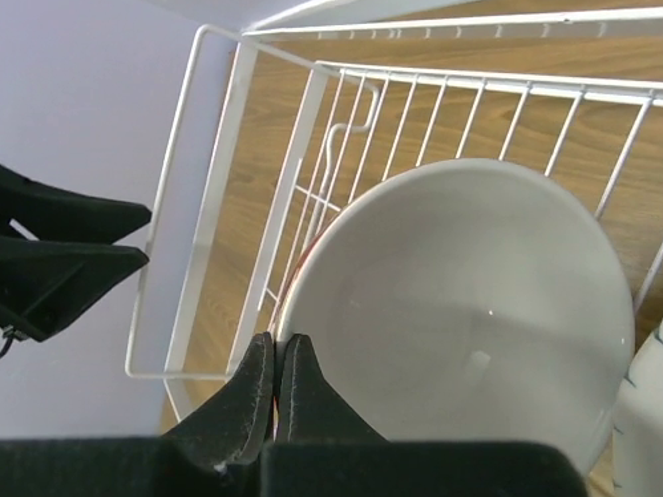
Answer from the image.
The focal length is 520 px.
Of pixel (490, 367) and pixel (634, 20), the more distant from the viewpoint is pixel (634, 20).
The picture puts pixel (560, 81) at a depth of 0.26 meters.
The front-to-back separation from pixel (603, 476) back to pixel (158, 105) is 0.51 meters.
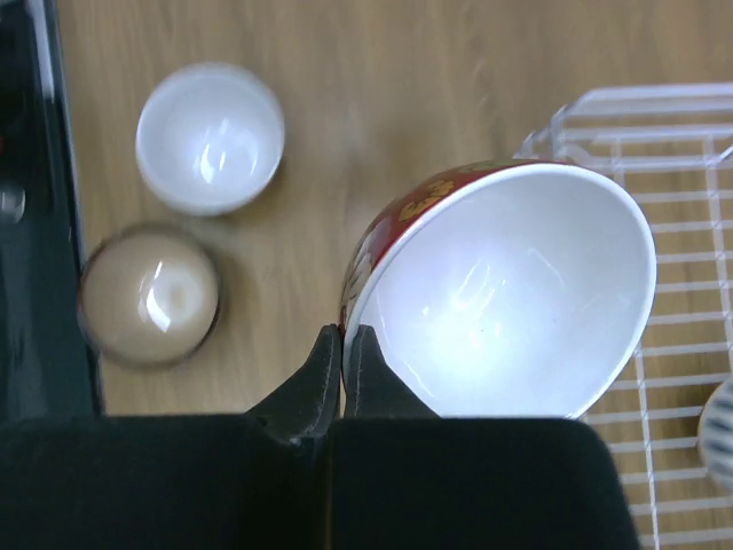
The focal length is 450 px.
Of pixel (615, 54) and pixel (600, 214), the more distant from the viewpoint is pixel (615, 54).
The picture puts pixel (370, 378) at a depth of 0.10 meters.
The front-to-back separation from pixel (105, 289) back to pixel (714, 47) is 0.09 meters.
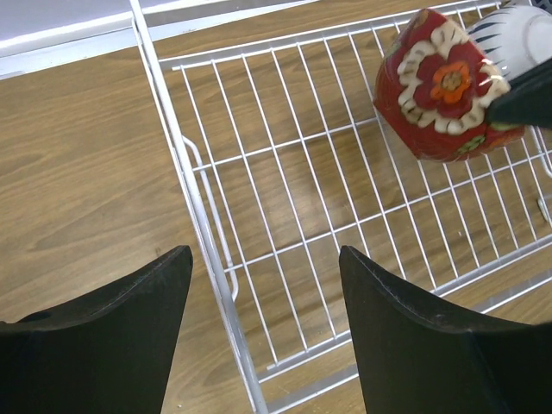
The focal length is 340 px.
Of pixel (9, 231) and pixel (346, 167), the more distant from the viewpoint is pixel (346, 167).
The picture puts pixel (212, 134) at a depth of 0.32 meters.
